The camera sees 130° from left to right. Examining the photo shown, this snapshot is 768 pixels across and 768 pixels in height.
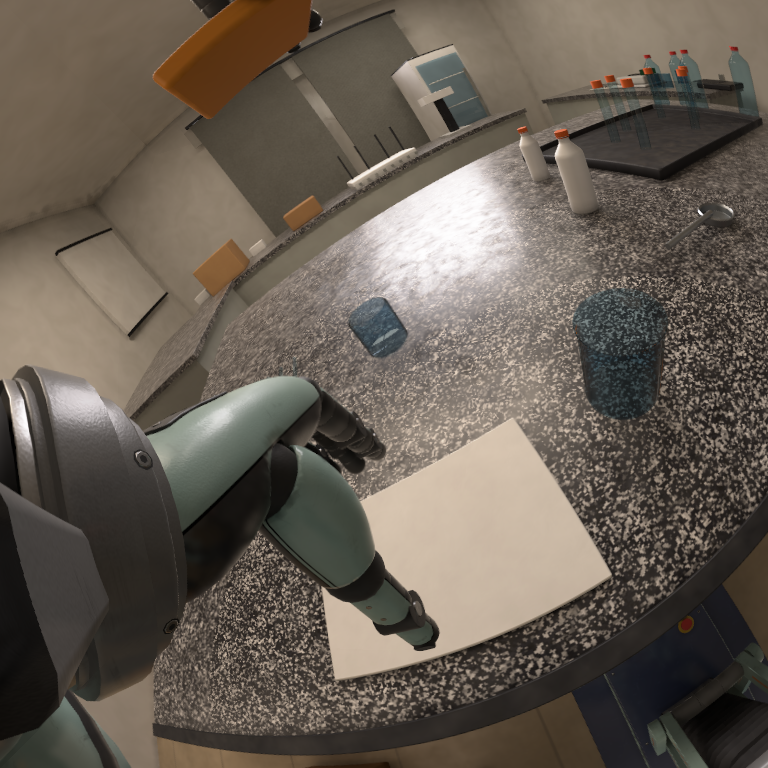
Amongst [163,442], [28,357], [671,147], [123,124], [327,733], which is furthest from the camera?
[123,124]

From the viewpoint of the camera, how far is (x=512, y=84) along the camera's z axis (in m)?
3.601

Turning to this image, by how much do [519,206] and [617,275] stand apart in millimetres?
512

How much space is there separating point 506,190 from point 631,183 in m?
0.462

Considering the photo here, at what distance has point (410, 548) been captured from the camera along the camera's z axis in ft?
1.273

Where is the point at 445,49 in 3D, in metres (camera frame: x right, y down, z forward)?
(0.704, -3.828, 2.472)

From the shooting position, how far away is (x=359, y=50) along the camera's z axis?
9.465 ft

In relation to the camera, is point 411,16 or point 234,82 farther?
point 411,16

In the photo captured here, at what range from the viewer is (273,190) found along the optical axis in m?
3.806

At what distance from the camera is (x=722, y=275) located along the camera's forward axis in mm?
352

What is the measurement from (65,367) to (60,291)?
95.8 centimetres

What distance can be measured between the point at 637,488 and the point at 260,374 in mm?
988

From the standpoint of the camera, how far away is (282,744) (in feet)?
0.782

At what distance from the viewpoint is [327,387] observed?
74.5 centimetres

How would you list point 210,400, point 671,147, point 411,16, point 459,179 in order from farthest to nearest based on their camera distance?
point 411,16 → point 459,179 → point 671,147 → point 210,400

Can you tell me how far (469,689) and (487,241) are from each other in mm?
925

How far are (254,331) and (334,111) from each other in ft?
12.725

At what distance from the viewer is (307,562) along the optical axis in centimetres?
8.6

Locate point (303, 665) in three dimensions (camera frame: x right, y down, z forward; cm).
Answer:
(-10.8, 37.7, 33.4)

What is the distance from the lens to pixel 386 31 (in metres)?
2.753

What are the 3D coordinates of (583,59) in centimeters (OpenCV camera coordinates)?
(261.4, -425.2, 238.2)

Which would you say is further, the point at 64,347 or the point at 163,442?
the point at 64,347

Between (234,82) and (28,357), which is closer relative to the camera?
(234,82)
